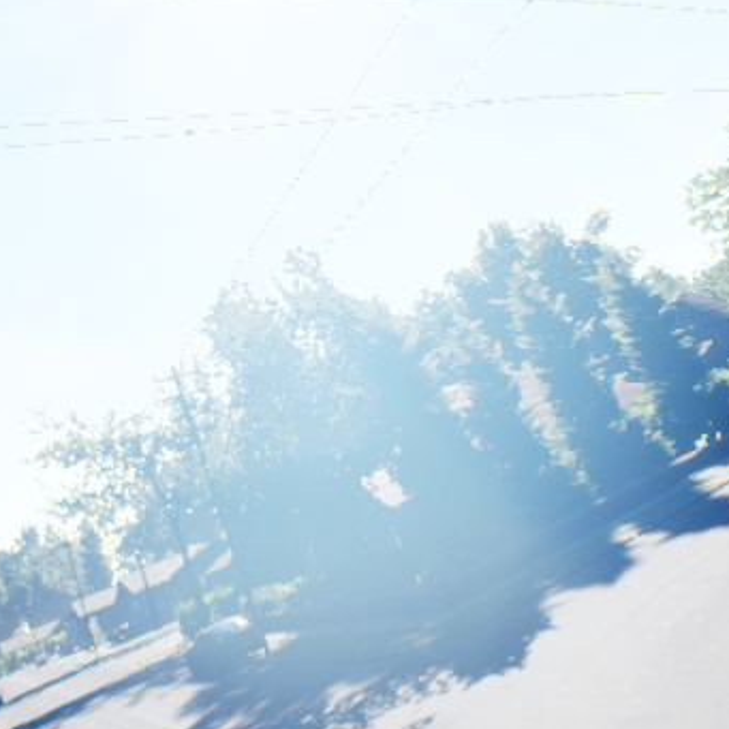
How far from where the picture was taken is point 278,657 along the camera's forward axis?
83.7 ft

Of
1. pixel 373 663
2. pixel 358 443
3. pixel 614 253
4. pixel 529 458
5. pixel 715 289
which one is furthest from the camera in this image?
pixel 614 253

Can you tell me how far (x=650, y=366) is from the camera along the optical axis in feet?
113

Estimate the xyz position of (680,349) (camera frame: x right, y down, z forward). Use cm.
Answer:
(1436, -92, 3320)

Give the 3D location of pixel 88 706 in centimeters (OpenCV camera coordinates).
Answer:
(-1356, 1641, 3387)

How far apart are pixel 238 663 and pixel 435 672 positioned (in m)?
15.3

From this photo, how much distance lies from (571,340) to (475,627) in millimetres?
16203

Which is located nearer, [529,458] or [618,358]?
[529,458]

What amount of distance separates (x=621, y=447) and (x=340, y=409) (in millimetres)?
11590

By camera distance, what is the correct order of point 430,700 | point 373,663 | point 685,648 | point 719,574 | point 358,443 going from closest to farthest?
point 685,648
point 430,700
point 719,574
point 373,663
point 358,443

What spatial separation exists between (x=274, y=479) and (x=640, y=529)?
13.9 metres

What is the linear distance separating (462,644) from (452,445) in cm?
832

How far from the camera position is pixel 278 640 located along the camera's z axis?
2974 centimetres

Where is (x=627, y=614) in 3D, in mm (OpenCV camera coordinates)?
(5106, 4847, 14739)

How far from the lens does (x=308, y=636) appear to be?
2771 cm

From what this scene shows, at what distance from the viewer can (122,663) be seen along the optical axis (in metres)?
49.4

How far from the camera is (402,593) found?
78.6 ft

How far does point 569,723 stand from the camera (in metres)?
10.7

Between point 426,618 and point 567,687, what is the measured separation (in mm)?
10157

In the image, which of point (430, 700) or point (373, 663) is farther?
point (373, 663)

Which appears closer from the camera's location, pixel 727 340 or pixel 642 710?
pixel 642 710

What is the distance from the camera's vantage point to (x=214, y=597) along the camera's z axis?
49720 mm

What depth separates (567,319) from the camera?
3201cm
